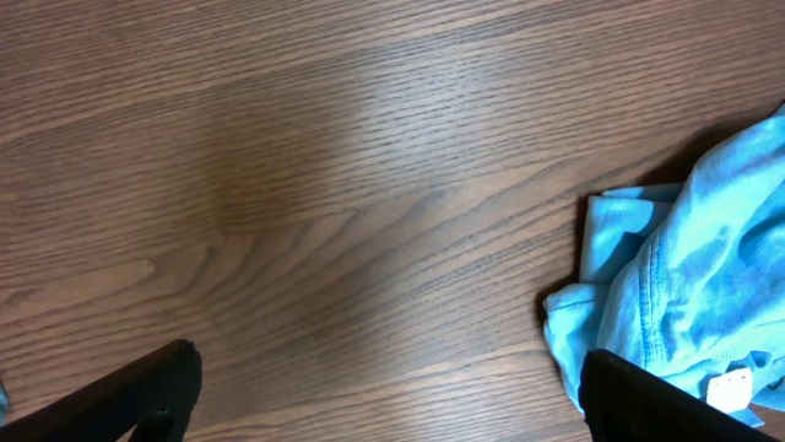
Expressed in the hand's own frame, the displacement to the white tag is 23.3 cm to the right, 15.7 cm down and 12.2 cm forward.
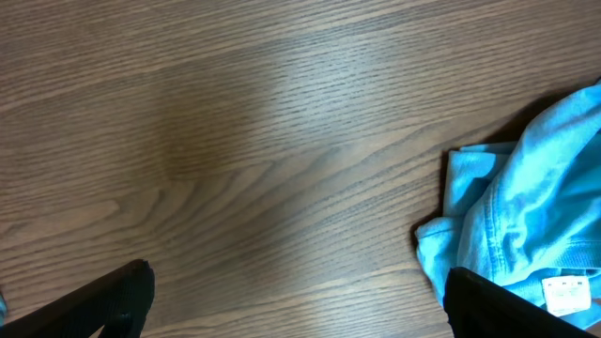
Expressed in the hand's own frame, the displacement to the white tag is 23.9 cm to the right, 14.4 cm down and 12.6 cm forward.
